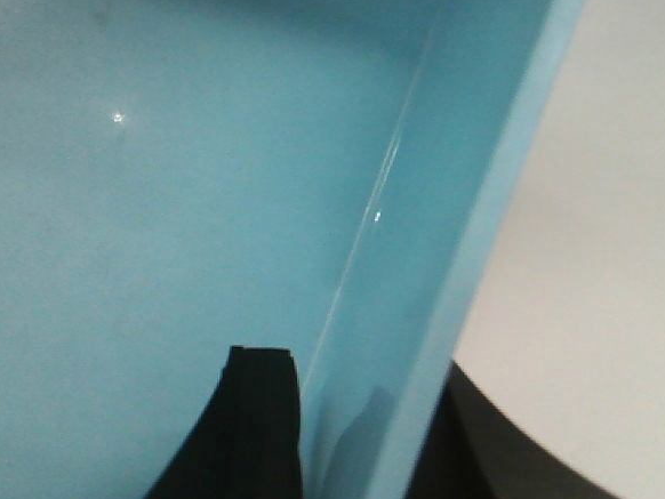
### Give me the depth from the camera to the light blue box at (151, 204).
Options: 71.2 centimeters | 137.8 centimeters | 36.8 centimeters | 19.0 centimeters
19.0 centimeters

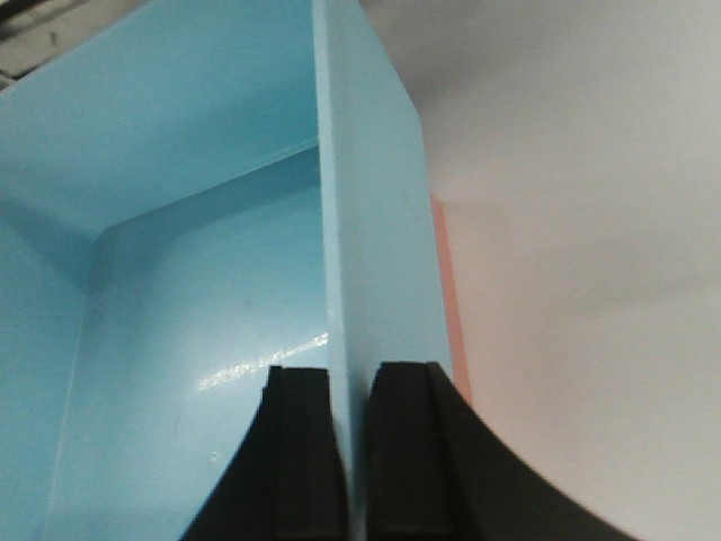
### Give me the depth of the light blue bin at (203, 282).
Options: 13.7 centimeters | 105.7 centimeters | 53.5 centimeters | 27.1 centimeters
27.1 centimeters

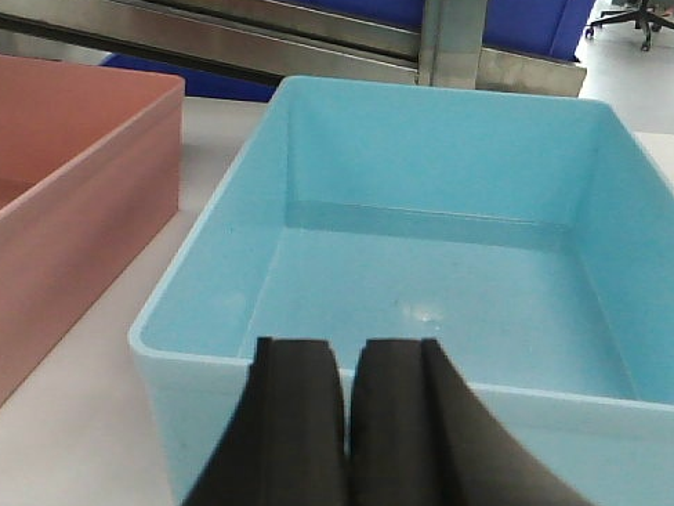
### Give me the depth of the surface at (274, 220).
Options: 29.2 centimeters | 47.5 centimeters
47.5 centimeters

